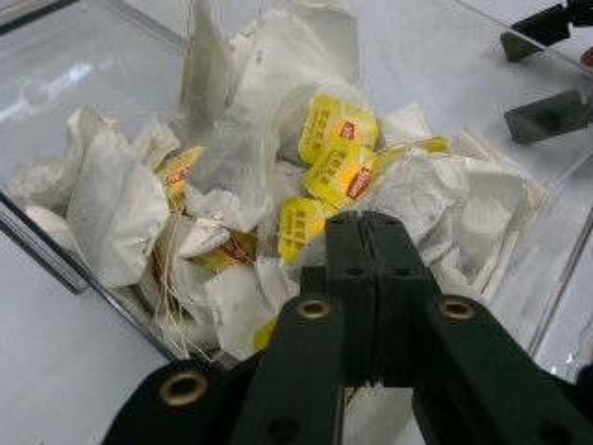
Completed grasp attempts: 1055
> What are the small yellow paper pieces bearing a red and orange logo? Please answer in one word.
Tags
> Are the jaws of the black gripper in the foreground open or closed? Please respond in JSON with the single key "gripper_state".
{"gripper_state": "closed"}
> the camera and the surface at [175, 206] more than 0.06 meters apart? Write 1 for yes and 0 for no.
1
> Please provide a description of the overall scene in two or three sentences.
A transparent container holding a pile of white tea bags, several with yellow paper tags and strings, rests on a pale surface. A black gripper with its jaws together extends into the view from the bottom. Parts of another black device are visible at the upper right.
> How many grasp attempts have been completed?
A total of 1055 grasp attempts have been completed.
